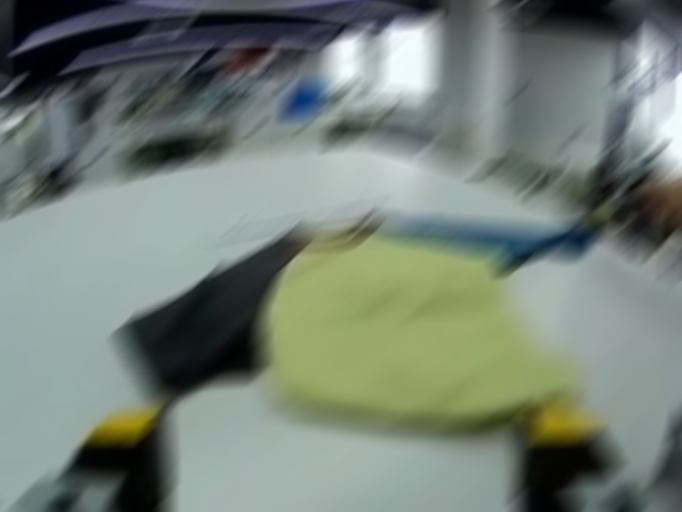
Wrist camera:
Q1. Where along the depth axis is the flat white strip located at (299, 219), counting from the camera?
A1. 54.5 cm

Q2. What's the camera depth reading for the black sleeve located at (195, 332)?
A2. 27.9 cm

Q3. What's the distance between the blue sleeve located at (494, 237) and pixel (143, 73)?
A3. 720.7 cm

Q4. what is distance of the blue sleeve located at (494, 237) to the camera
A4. 51.0 cm

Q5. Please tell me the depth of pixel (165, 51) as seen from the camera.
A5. 508.1 cm

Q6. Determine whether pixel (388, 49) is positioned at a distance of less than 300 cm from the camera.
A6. No

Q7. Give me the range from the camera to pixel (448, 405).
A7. 22.9 cm

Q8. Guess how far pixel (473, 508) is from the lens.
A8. 15.4 cm

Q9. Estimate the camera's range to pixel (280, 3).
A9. 424.2 cm

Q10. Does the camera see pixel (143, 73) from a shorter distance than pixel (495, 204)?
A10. No

